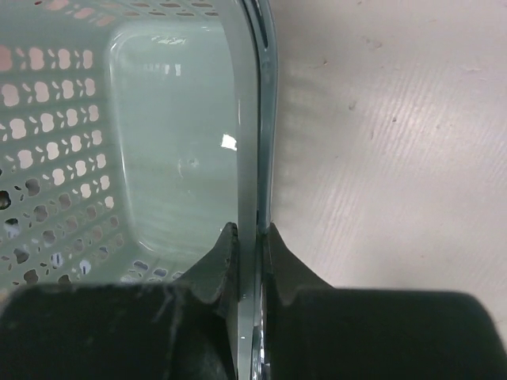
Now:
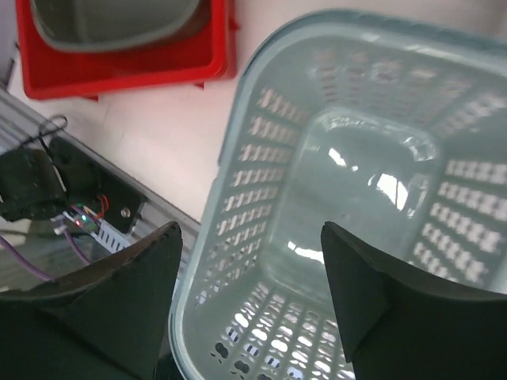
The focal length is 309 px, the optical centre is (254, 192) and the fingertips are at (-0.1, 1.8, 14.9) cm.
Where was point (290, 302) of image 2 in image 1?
[174, 270]
